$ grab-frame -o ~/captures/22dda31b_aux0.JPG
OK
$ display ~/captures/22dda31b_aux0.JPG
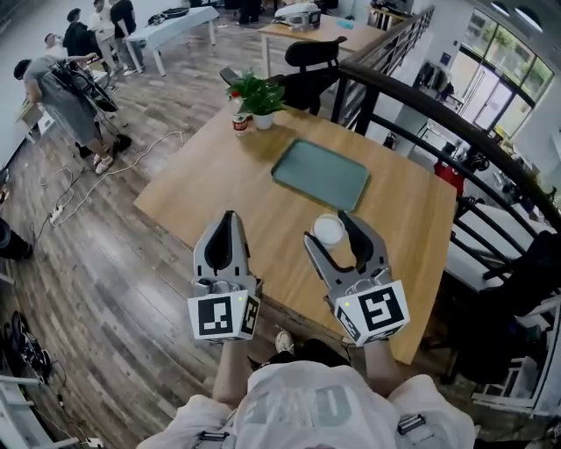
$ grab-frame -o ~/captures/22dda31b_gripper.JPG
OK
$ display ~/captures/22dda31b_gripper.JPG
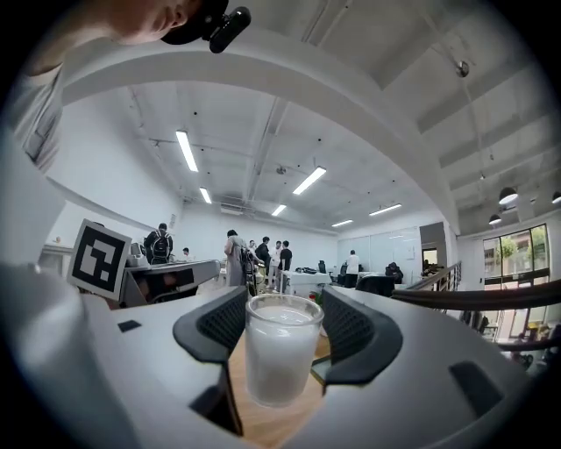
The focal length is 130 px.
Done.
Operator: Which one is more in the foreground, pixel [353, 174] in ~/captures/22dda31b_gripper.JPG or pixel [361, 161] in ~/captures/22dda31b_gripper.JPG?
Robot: I'd say pixel [361, 161] in ~/captures/22dda31b_gripper.JPG.
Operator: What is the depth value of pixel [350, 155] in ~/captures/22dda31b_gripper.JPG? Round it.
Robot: 299 cm or so.
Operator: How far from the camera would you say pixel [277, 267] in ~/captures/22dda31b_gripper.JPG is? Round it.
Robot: The camera is 428 cm from pixel [277, 267] in ~/captures/22dda31b_gripper.JPG.
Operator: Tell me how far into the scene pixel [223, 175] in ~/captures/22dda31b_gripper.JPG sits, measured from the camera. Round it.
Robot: Its depth is about 393 cm.
